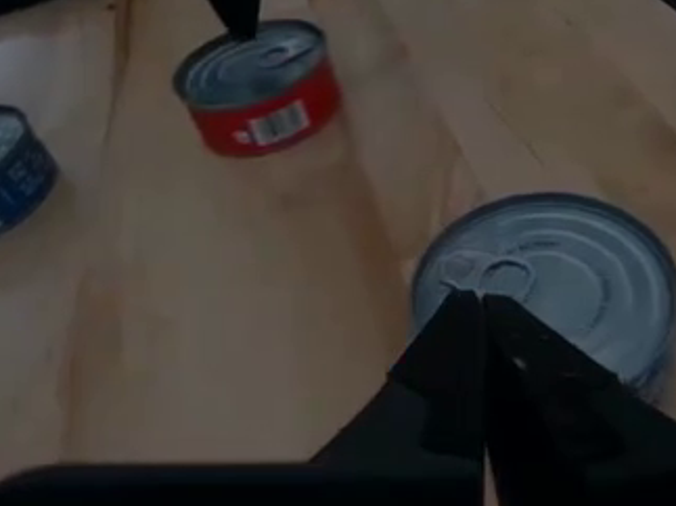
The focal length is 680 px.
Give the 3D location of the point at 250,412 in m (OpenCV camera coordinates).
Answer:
(-0.030, 0.057, 0.252)

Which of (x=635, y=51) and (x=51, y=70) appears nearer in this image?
(x=635, y=51)

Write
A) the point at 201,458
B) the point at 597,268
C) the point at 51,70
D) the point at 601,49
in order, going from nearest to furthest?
the point at 597,268 → the point at 201,458 → the point at 601,49 → the point at 51,70

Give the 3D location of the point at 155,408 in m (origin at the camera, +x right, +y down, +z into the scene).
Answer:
(-0.066, 0.057, 0.266)

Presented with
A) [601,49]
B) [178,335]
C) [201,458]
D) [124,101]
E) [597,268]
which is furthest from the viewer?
[124,101]

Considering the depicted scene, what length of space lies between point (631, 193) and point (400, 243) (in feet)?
0.328

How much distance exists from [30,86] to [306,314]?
0.326 meters

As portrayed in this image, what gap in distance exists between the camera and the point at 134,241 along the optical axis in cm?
34.0

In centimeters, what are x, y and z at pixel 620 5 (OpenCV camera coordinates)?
(16.6, -14.6, 37.4)

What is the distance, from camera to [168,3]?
53.8 centimetres

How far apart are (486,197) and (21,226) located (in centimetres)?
24.1

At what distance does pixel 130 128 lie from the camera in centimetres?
41.6

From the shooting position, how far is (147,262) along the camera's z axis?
12.83 inches

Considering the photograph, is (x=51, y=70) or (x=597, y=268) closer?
(x=597, y=268)

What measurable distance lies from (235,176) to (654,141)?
0.673ft

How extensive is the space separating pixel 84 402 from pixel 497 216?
6.80 inches

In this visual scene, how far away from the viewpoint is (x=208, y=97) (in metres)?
0.349

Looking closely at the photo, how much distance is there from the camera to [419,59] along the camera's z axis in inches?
15.25

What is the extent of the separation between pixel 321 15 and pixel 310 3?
2.4 cm

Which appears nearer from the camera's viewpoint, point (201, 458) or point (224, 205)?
point (201, 458)

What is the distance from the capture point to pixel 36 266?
1.134 feet

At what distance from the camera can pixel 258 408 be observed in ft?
0.828

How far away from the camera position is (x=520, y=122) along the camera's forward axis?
0.324 m
